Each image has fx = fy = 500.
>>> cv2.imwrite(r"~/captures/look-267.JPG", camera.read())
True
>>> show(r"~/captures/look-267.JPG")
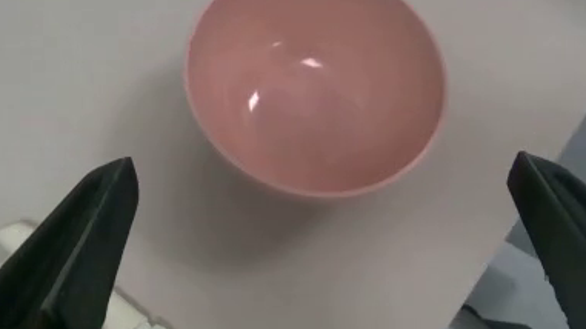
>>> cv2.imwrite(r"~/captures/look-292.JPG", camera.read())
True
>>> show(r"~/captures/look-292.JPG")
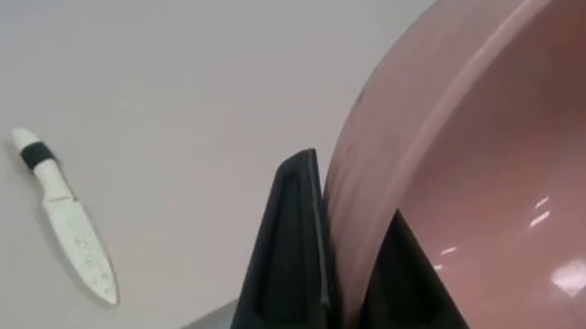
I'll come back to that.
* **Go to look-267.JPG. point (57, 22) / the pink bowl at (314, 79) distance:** 16 centimeters.
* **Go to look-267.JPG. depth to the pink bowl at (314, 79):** 32 centimeters.
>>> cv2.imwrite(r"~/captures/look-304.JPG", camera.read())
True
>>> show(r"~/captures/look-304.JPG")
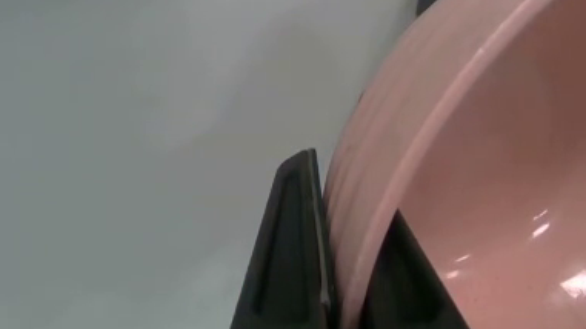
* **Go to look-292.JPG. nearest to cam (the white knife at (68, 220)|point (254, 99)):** The white knife at (68, 220).
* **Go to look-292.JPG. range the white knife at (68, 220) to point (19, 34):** 25 centimeters.
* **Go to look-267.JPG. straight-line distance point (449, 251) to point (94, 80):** 23 centimeters.
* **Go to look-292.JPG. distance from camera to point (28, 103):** 43 centimeters.
